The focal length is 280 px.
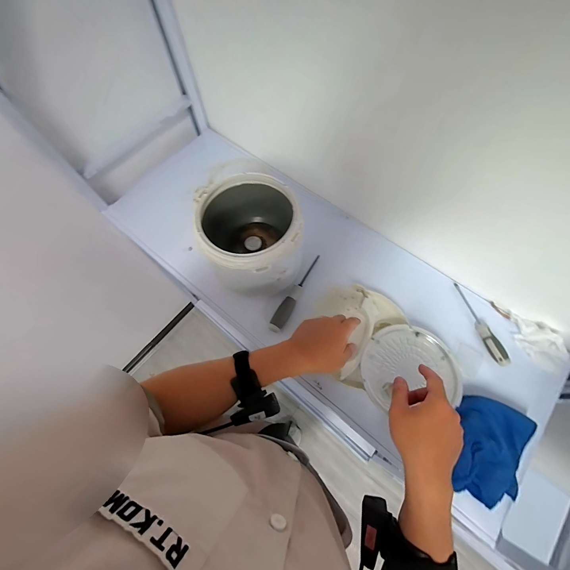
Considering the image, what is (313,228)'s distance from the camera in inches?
27.11

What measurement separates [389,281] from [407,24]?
56.6cm

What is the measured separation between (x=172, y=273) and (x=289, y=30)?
0.682m

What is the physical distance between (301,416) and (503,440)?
1042 millimetres

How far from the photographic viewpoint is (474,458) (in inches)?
18.58

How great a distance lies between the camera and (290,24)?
711 mm

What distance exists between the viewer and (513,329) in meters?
0.604

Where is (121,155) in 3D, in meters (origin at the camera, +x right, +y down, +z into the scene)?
(-0.435, -0.344, 0.746)

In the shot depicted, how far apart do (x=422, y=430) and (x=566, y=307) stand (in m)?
0.495

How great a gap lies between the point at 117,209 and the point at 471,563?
195.8cm

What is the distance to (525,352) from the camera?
0.582m

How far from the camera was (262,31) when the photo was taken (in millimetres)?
708

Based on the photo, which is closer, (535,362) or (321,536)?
(321,536)

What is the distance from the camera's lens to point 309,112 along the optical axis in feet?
2.706

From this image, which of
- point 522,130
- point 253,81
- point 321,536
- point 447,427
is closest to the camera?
point 321,536

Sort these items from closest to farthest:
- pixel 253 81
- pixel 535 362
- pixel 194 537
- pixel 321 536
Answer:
pixel 194 537 < pixel 321 536 < pixel 535 362 < pixel 253 81

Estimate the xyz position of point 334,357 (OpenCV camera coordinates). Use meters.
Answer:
(0.079, 0.116, 0.447)

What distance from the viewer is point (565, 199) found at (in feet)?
1.964

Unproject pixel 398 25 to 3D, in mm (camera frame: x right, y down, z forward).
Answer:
(253, -576, 626)

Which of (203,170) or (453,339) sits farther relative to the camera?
(203,170)

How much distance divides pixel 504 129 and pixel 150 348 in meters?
1.740

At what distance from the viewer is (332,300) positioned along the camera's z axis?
0.638m

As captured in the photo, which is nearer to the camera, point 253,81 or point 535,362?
point 535,362
